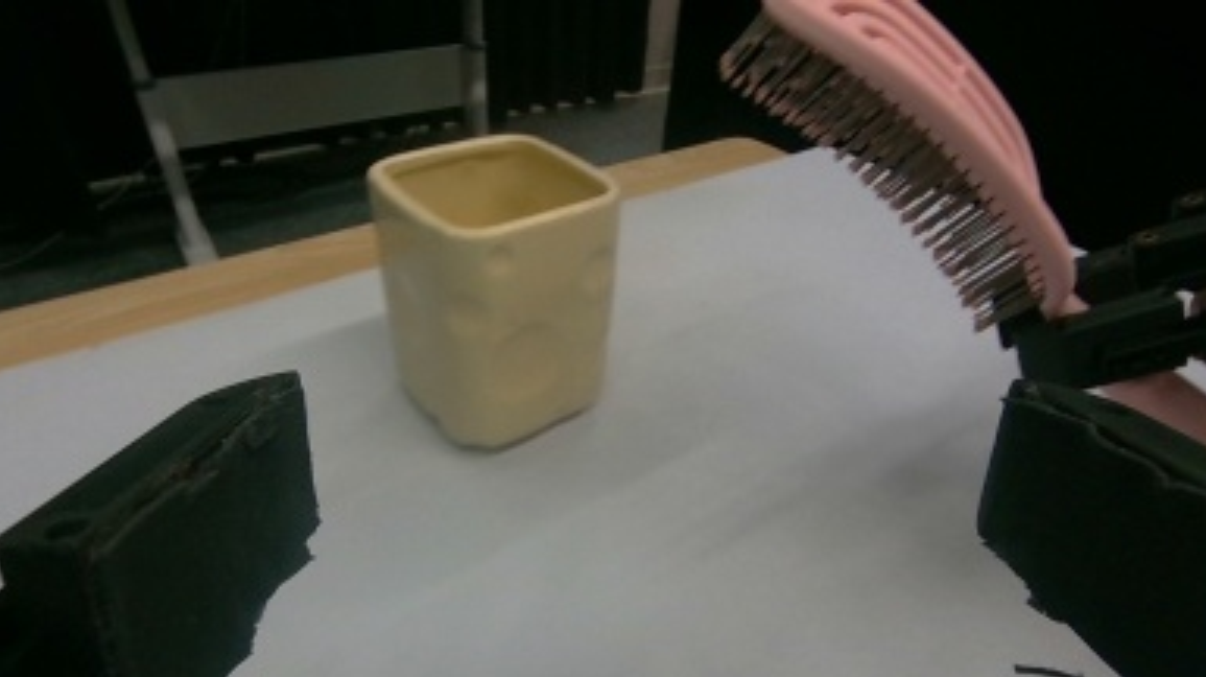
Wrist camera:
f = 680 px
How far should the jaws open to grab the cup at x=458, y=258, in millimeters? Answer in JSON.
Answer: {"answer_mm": 100}
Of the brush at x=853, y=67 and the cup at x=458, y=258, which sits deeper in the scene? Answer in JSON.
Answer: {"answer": "cup"}
